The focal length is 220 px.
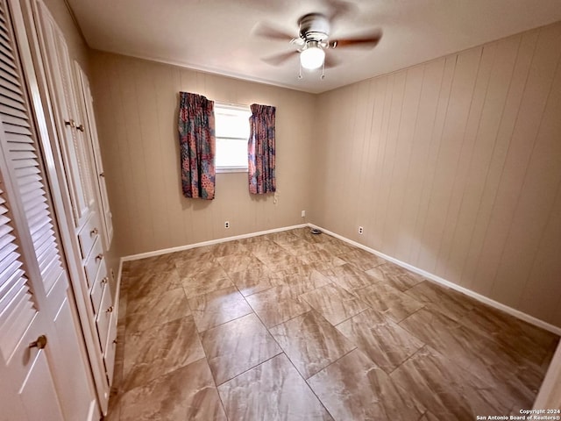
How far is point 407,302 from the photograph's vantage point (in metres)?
2.21

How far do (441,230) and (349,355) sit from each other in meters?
1.79

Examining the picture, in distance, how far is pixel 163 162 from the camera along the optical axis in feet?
9.70

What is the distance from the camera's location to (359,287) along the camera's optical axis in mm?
2459

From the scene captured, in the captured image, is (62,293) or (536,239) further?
(536,239)

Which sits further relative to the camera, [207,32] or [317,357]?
[207,32]

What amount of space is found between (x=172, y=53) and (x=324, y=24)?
1697 millimetres

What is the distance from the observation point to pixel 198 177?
10.3 ft

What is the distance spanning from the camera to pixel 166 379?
1435 millimetres

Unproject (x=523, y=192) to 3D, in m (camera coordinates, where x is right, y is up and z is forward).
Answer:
(2.11, 0.16, 1.95)

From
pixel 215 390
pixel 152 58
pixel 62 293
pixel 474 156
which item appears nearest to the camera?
pixel 62 293

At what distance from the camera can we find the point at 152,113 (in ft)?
9.13

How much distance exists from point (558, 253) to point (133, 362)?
3.35m

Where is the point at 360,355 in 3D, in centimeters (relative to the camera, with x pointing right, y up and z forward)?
(58, -105, 162)

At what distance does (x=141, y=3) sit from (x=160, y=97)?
4.11ft

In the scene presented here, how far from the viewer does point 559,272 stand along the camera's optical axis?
6.00 feet

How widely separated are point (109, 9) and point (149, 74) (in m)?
1.03

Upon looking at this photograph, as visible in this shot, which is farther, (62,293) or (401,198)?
(401,198)

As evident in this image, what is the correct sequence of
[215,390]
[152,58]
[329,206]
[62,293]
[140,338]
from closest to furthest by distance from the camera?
1. [62,293]
2. [215,390]
3. [140,338]
4. [152,58]
5. [329,206]

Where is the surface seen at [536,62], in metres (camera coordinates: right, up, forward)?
(2.06, 1.19, 1.81)

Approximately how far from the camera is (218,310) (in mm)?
2078

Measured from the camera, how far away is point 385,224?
3100 mm

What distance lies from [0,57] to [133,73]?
2462 mm
